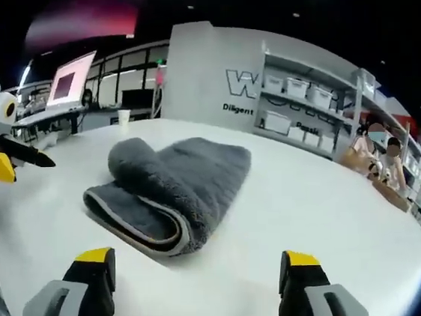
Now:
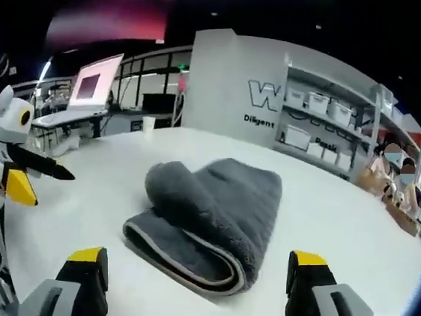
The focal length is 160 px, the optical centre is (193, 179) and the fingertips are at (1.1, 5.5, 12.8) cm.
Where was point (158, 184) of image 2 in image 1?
[116, 157]
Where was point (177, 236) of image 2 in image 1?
[133, 202]
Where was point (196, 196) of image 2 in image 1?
[148, 163]
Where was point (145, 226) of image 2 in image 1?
[103, 194]
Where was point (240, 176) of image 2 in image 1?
[204, 151]
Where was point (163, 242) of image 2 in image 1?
[117, 207]
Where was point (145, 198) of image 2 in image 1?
[109, 174]
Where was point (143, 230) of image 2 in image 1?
[100, 196]
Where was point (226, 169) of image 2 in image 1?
[192, 146]
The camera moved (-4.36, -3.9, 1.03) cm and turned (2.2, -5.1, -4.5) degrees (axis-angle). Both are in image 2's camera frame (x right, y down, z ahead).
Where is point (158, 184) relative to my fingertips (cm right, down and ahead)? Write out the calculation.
In image 1: (116, 157)
Lens distortion: too large to triangulate
Estimated depth ≈ 22.4 cm
Right of the camera = (x − centre x) × depth ÷ focal length = (158 − 193) × 22.4 ÷ 160 = -4.9 cm
Down from the camera = (y − centre y) × depth ÷ focal length = (184 − 179) × 22.4 ÷ 160 = 0.7 cm
Offset = (right, down, depth) − fingertips = (-4.9, 0.7, 22.4) − (1.1, 5.5, 12.8) = (-6.0, -4.8, 9.6) cm
Between the fingers? no
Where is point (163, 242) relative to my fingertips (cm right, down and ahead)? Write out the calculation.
In image 1: (117, 207)
Lens distortion: too large to triangulate
Estimated depth ≈ 16.7 cm
Right of the camera ≈ -3.3 cm
Down from the camera ≈ 7.1 cm
Offset = (right, down, depth) − fingertips = (-3.3, 7.1, 16.7) − (1.1, 5.5, 12.8) = (-4.4, 1.6, 3.9) cm
Between the fingers? no
